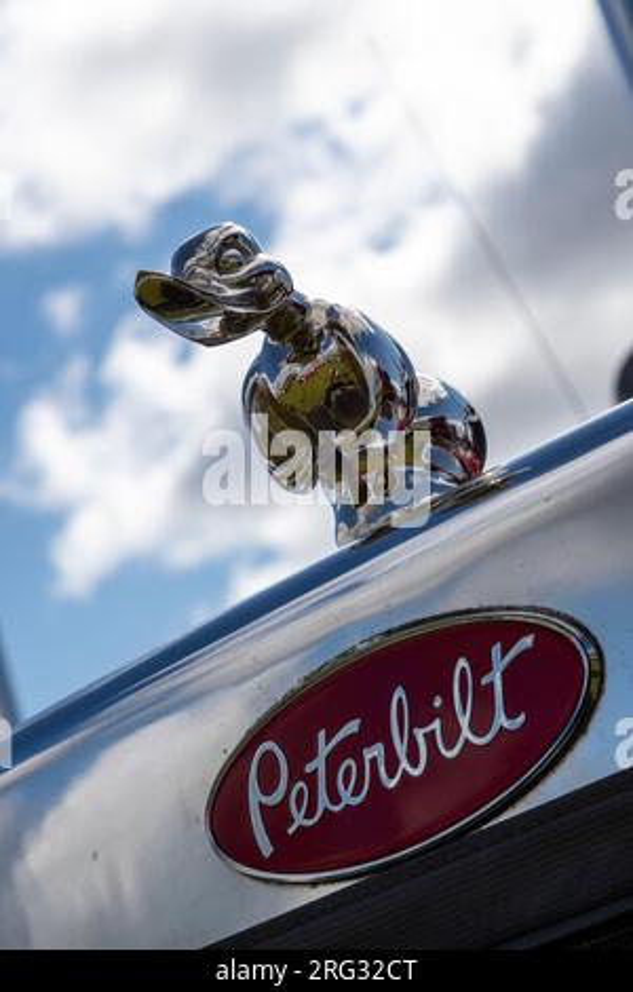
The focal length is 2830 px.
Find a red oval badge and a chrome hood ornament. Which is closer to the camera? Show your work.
Red oval badge: at (406, 744), depth: about 105.4 cm
Chrome hood ornament: at (321, 385), depth: about 119.9 cm
Comparison: 105.4 < 119.9
Answer: red oval badge
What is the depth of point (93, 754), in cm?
112.3
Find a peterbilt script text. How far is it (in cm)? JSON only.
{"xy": [380, 752], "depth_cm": 106.0}
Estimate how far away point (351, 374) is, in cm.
120.0
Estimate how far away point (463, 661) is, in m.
1.046
